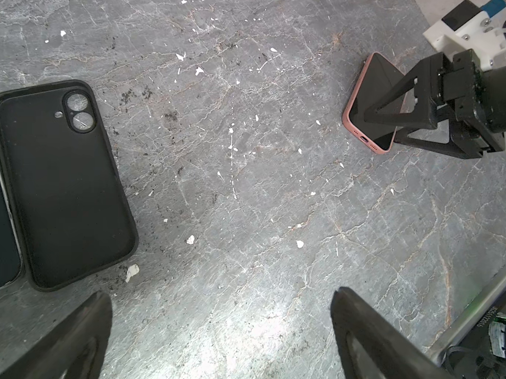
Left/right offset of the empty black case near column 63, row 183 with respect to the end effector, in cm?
left 12.7
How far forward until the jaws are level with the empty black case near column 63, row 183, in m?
0.112
